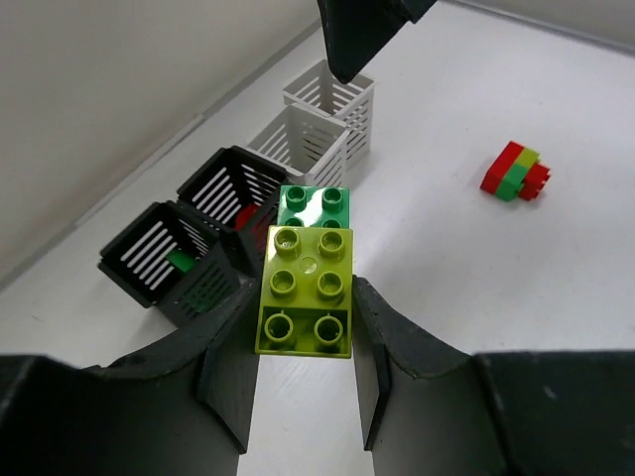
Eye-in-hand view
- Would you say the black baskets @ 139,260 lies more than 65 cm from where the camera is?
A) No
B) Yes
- A
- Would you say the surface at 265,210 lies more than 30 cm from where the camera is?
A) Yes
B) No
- A
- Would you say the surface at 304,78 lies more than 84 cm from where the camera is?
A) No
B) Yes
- A
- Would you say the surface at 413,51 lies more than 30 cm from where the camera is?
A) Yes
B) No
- A
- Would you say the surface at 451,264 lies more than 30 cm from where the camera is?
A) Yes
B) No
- A
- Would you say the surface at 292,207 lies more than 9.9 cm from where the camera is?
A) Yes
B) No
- A
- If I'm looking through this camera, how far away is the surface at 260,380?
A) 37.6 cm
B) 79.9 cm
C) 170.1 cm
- A
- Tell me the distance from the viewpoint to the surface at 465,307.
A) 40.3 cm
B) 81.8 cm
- A
